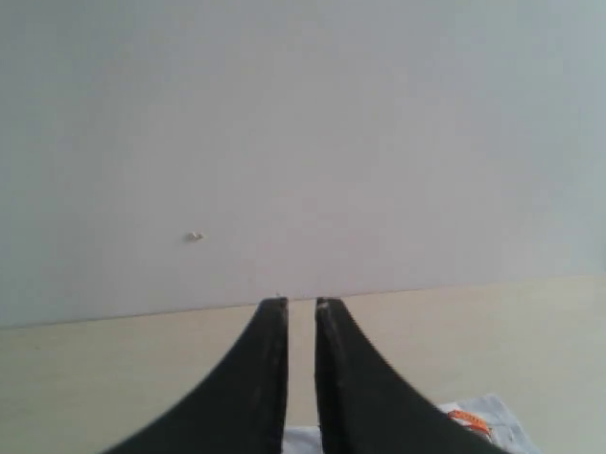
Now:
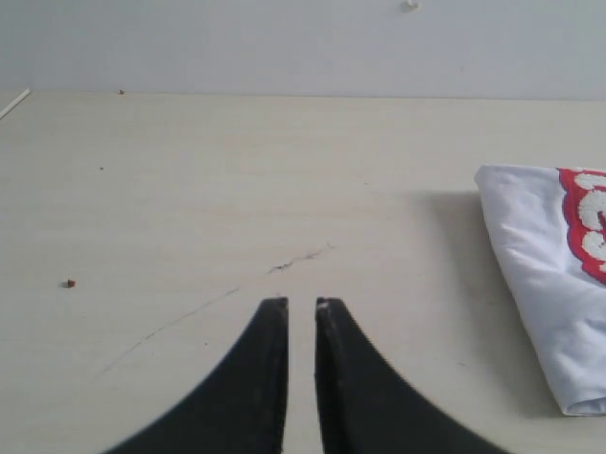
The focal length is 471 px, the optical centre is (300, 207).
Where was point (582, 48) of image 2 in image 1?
[344, 263]
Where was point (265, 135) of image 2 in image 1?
[35, 404]
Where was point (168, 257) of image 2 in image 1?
out of view
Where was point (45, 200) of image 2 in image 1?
out of view
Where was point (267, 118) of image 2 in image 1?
[41, 373]
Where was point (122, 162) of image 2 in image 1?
out of view
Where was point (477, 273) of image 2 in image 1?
out of view
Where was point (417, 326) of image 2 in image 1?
out of view
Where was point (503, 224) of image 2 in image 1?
out of view
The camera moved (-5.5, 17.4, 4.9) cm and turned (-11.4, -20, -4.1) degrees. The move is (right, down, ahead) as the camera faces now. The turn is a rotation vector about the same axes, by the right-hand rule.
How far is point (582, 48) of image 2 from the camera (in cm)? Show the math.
Match in image 1: (344, 263)
Lens distortion: small
With the camera's turn undone = (344, 263) rotated by (11.4, 20, 4.1) degrees = (522, 179)
Disparity in y = 179 - 48 = 131 px
Pixels from centre = 179 - 207 = -28 px
Depth = (focal length * move down - pixels from centre * move ahead) / disparity = (471 * 17.4 - (-28) * 4.9) / 131 = (8195.4 - (-137.2)) / 131 = 8332.6 / 131 = 63.6 cm
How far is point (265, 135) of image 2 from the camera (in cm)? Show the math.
Match in image 1: (35, 404)
Lens distortion: small
With the camera's turn undone = (35, 404) rotated by (11.4, 20, 4.1) degrees = (223, 274)
Disparity in y = 274 - 135 = 139 px
Pixels from centre = 274 - 207 = 67 px
Depth = (focal length * move down - pixels from centre * move ahead) / disparity = (471 * 17.4 - 67 * 4.9) / 139 = (8195.4 - 328.3) / 139 = 7867.1 / 139 = 56.6 cm
